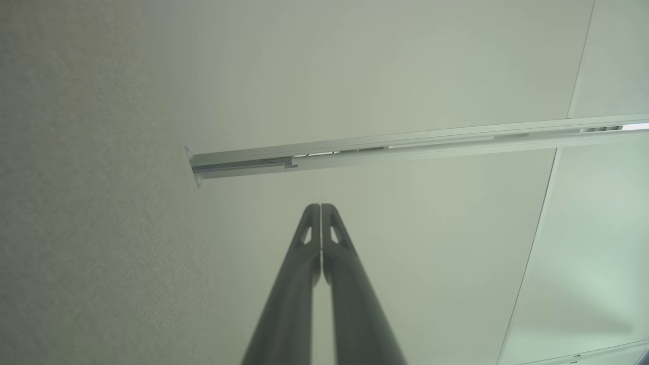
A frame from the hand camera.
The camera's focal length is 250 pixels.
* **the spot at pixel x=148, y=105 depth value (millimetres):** 235
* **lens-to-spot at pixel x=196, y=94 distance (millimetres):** 528
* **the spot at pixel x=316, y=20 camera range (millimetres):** 464
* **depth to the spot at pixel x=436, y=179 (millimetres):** 590
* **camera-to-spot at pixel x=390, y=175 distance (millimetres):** 583
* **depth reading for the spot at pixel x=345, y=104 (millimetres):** 516
